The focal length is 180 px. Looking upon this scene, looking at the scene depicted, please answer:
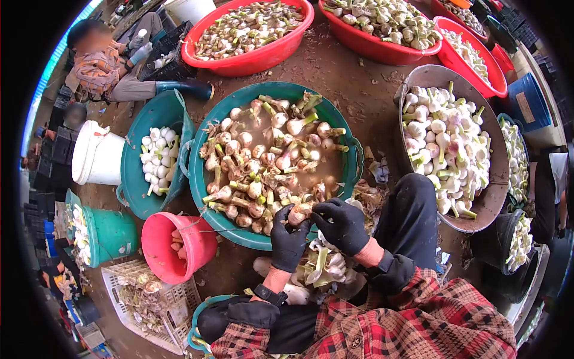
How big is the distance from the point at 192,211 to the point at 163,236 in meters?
0.23

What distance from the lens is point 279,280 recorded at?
305 millimetres

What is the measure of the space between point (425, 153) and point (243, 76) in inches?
33.19

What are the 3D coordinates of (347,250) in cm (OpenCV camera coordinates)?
(8.6, 11.7, 30.7)

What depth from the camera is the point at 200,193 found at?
559mm

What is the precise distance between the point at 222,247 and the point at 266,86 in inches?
25.26

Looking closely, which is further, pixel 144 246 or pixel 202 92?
pixel 202 92

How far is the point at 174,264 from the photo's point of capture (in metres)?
0.56

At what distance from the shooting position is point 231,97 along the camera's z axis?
0.57m

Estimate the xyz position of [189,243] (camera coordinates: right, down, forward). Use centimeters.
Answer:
(-33.9, 18.0, 47.3)

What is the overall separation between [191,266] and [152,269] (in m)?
0.21

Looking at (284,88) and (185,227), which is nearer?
(185,227)

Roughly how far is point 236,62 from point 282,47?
20.4 centimetres

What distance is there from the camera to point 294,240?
13.09 inches

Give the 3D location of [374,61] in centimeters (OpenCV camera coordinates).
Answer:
(37.5, -62.3, 71.6)

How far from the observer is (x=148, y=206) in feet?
2.07

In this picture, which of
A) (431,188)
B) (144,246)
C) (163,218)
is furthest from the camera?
(163,218)

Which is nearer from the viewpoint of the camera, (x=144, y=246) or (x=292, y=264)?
(x=292, y=264)

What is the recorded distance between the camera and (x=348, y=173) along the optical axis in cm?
53.0

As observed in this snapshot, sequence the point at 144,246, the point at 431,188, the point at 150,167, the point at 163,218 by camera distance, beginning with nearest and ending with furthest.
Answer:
1. the point at 431,188
2. the point at 144,246
3. the point at 163,218
4. the point at 150,167

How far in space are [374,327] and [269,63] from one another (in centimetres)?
94.4

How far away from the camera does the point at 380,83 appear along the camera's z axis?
722 mm

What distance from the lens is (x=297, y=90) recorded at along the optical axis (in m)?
0.55
